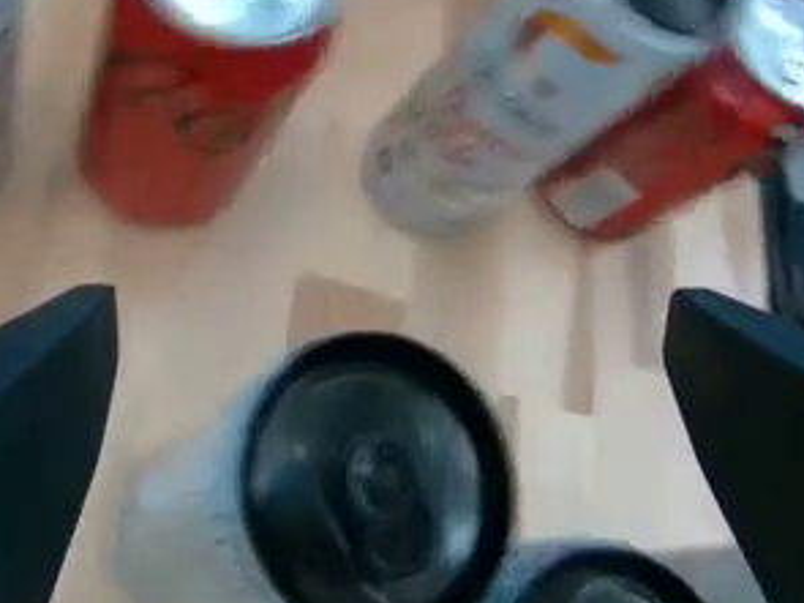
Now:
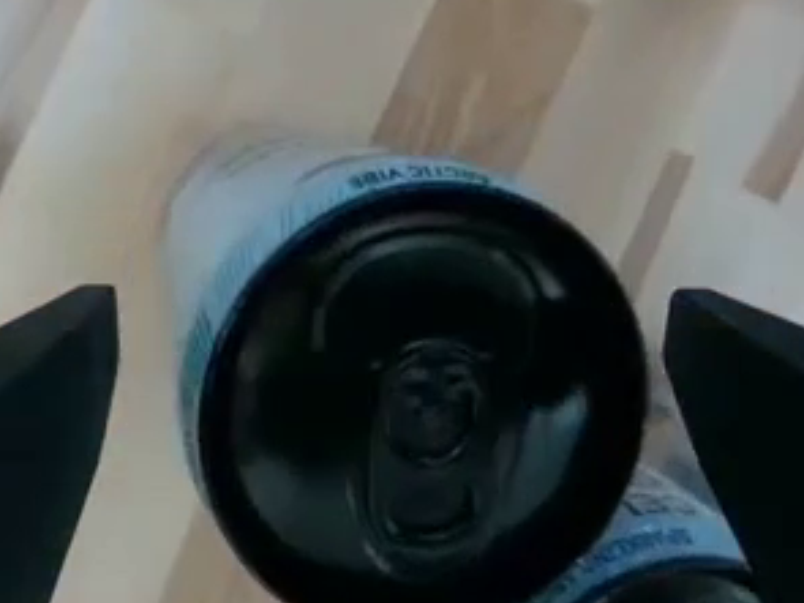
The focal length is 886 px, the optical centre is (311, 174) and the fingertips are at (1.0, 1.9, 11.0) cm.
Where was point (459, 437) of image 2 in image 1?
[404, 492]
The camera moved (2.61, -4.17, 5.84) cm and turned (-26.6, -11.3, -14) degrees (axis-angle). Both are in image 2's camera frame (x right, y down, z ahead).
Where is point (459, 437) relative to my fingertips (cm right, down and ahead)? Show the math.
Match in image 1: (404, 492)
Lens distortion: small
With the camera's turn undone = (404, 492) rotated by (26.6, 11.3, 14) degrees = (548, 108)
Shift in y = 108 - 437 = -329 px
Pixels from centre = 108 - 174 = -66 px
Depth = (focal length * move down - pixels from centre * move ahead) / shift = (886 * (-4.17) - (-66) * 5.84) / (-329) = (-3694.62 - (-385.44)) / (-329) = -3309.18 / (-329) = 10.1 cm
Right of the camera = (x - centre x) * depth / focal length = (459 - 311) * 10.1 / 886 = 1.7 cm
Down from the camera = (y - centre y) * depth / focal length = (437 - 174) * 10.1 / 886 = 3.0 cm
Offset = (right, down, depth) - fingertips = (1.7, 3.0, 10.1) - (1.0, 1.9, 11.0) = (0.7, 1.1, -0.9) cm
Between the fingers? yes
